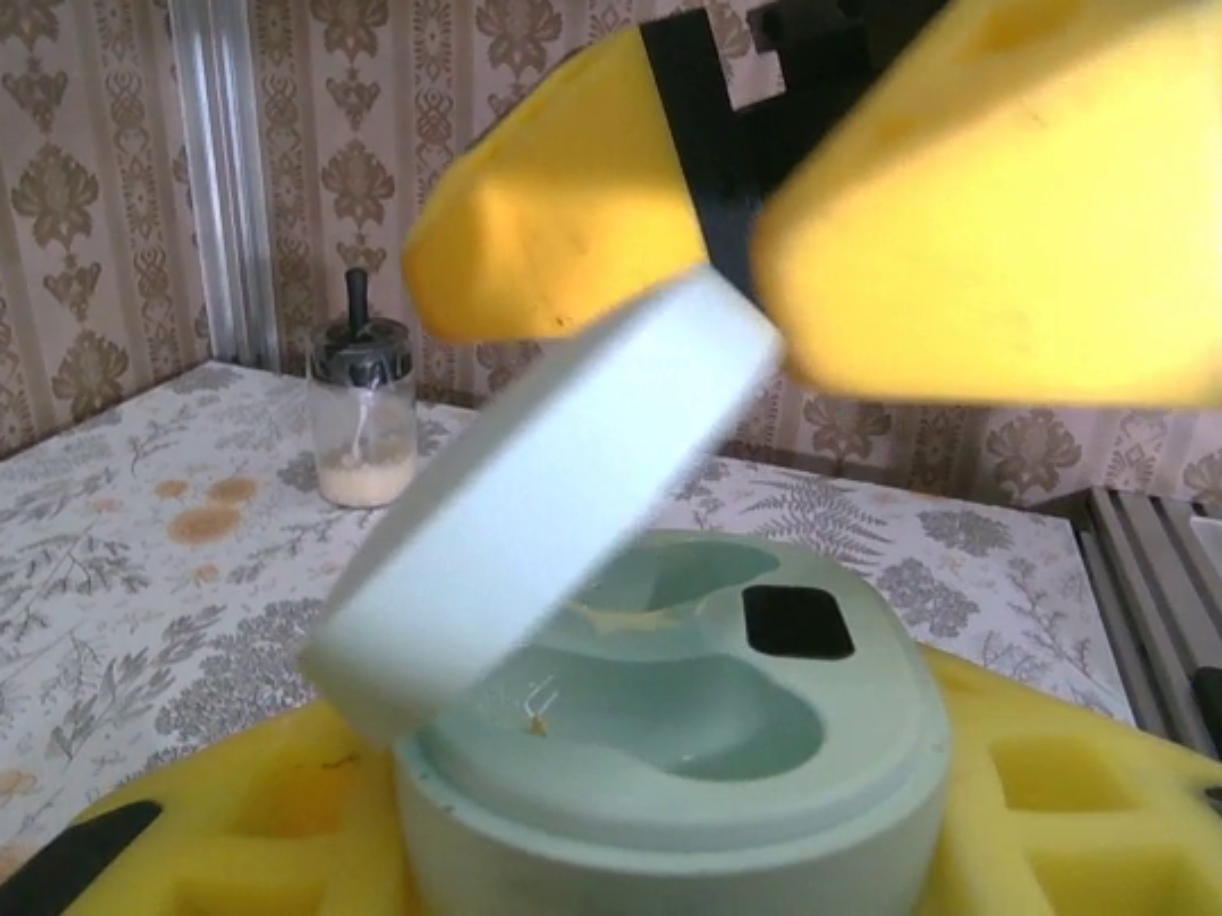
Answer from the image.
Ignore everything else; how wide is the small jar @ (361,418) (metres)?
0.06

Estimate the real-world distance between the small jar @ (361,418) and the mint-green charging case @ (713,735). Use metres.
0.52

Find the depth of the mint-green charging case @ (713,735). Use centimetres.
6

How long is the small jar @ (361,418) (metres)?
0.15

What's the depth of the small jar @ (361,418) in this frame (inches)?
21

